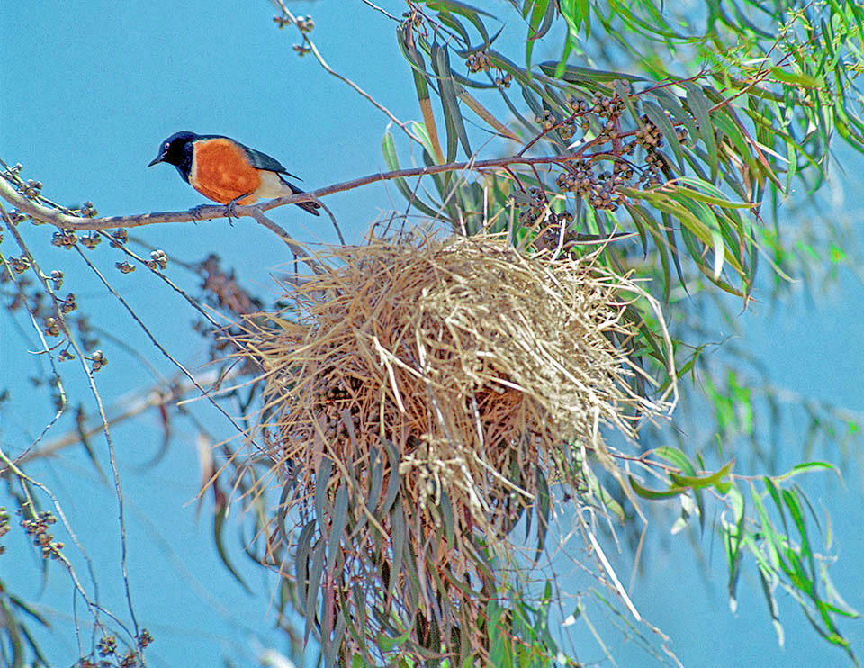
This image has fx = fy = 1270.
Width-wise, the small bird at pixel [227, 170] comes in at 6 cm.
